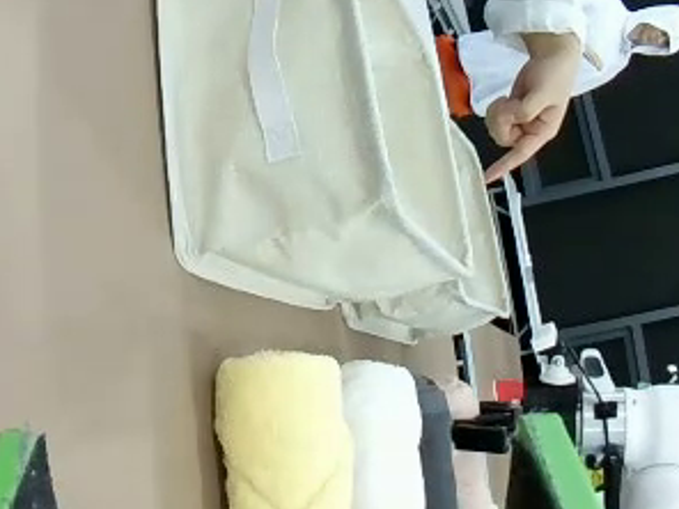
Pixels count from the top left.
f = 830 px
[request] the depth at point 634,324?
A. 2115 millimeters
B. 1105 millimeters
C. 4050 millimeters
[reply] C
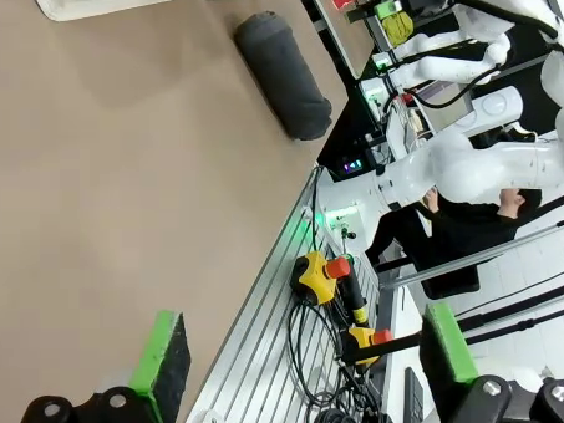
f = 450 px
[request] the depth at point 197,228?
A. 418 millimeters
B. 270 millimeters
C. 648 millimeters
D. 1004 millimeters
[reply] A
